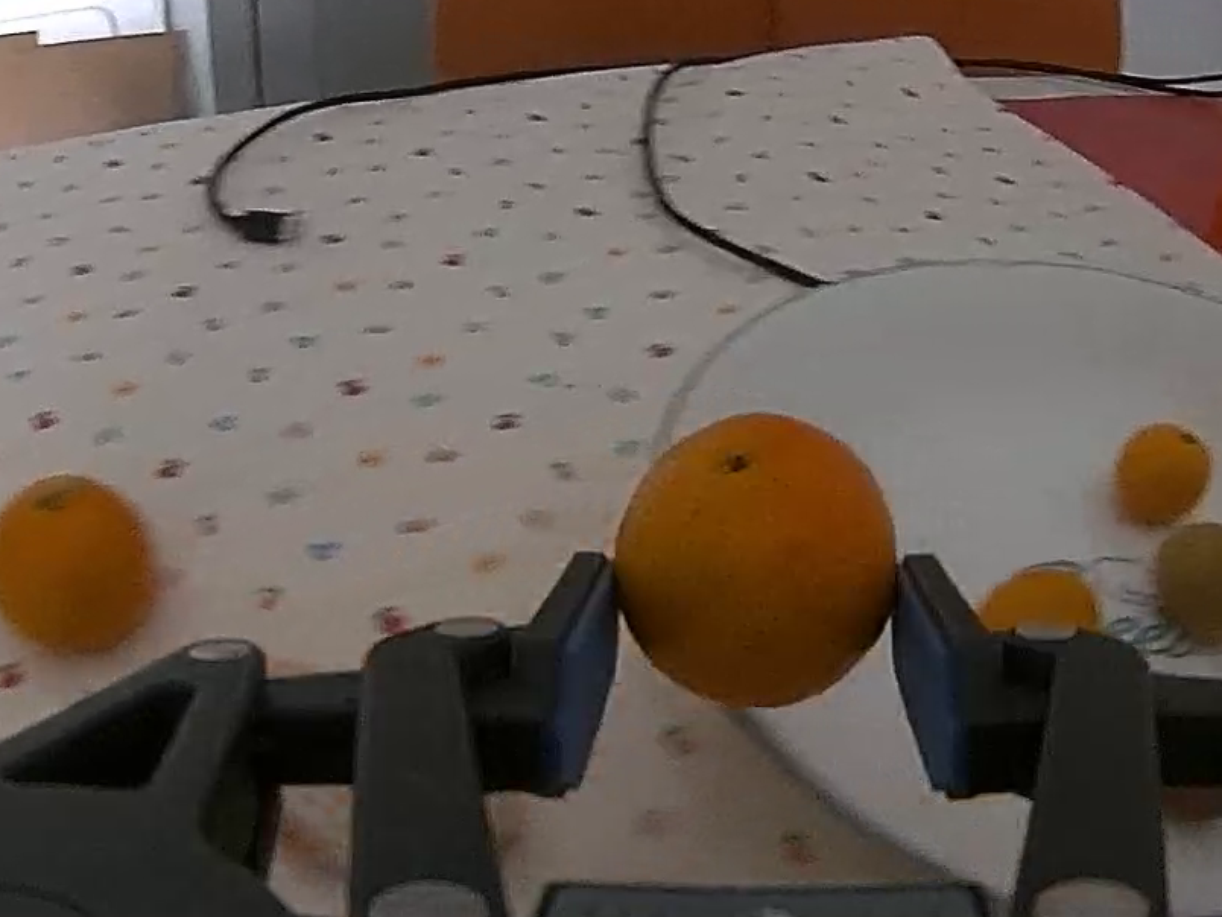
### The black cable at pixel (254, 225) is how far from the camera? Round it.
36 centimeters

